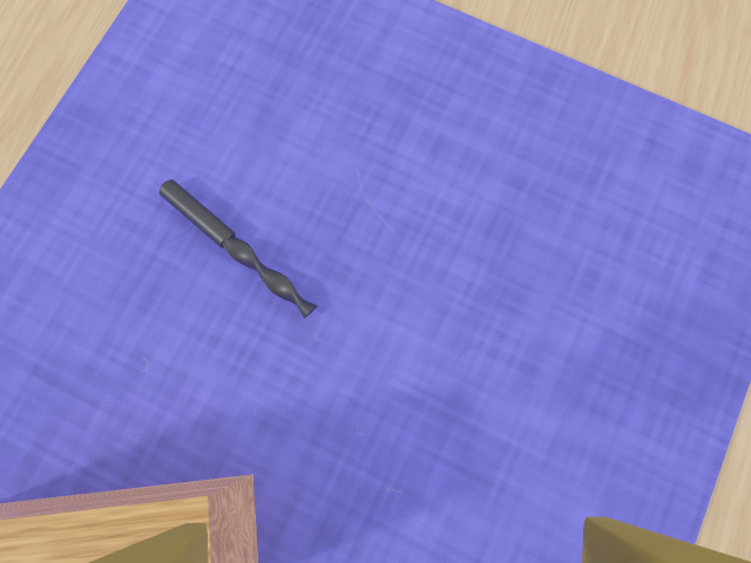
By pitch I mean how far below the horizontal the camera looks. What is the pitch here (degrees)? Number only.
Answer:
77
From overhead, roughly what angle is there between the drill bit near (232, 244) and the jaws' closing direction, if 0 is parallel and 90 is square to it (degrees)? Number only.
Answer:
41
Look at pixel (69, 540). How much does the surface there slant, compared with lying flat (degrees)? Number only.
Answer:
0
